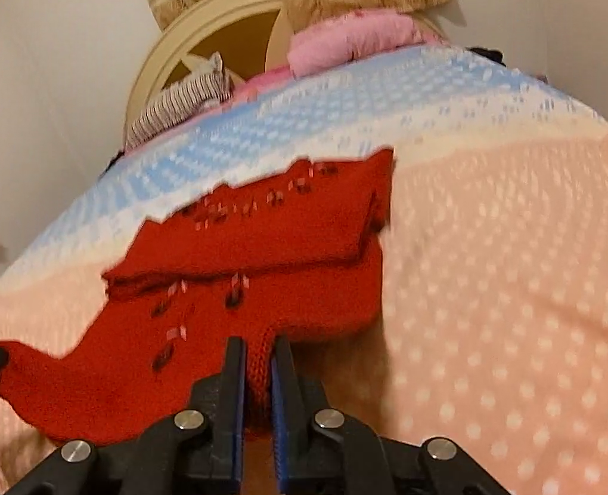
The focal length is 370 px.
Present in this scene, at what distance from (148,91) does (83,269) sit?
1.683m

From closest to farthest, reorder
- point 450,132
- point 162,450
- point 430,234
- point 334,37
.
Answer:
point 162,450
point 430,234
point 450,132
point 334,37

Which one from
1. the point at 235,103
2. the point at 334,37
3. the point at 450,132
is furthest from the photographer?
the point at 235,103

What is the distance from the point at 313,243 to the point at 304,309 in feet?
0.276

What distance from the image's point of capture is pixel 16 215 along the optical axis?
1664mm

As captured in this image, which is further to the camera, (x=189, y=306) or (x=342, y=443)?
(x=189, y=306)

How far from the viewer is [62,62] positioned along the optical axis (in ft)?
5.896

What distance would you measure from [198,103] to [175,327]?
1.551m

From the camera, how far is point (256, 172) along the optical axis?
633 millimetres

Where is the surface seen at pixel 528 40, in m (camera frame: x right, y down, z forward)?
(1.270, -1.102, 1.490)

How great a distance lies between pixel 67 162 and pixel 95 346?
235.3 cm

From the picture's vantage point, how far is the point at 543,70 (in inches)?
61.85

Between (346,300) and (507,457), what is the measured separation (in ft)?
0.554

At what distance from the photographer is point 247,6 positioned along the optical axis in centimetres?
156.5

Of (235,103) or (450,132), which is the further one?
(235,103)

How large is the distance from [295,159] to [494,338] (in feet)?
1.436

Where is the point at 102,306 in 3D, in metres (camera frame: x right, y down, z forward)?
(-0.275, 0.081, 0.448)

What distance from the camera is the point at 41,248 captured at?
89.6cm

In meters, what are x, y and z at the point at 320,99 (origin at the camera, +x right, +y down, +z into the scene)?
(0.052, -0.383, 0.904)

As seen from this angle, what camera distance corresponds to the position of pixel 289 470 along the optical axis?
0.209 feet

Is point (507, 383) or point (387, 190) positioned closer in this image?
point (507, 383)

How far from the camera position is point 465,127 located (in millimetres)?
476

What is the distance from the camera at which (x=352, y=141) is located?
1.881ft
